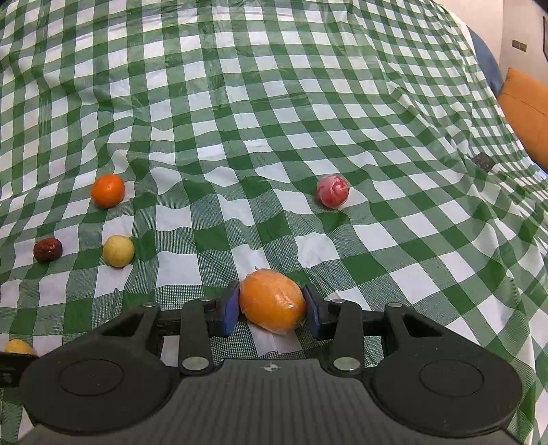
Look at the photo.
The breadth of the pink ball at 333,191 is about 3cm.
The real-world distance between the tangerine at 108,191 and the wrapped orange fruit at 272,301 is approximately 20cm.
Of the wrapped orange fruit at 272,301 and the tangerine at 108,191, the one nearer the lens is the wrapped orange fruit.
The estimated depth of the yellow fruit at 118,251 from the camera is 16cm.
